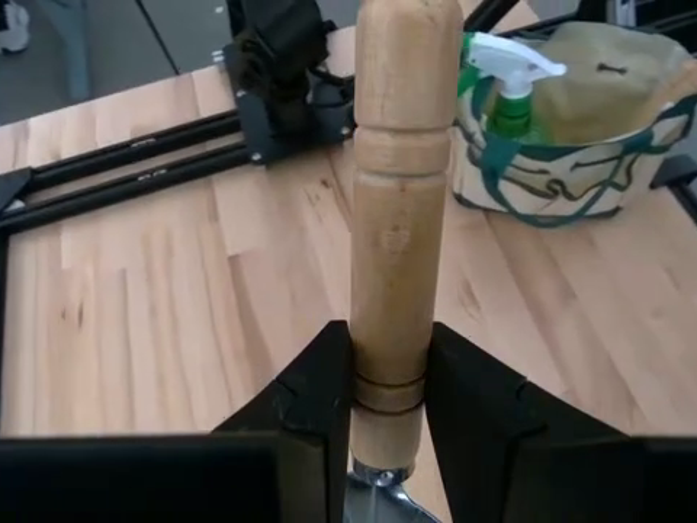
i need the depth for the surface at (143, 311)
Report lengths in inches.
19.2 inches

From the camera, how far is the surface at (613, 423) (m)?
0.402 metres

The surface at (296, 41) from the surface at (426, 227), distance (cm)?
41.6 centimetres

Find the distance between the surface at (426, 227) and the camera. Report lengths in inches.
3.2 inches

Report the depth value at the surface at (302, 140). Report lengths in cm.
54.2 centimetres

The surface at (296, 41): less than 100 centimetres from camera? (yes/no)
yes

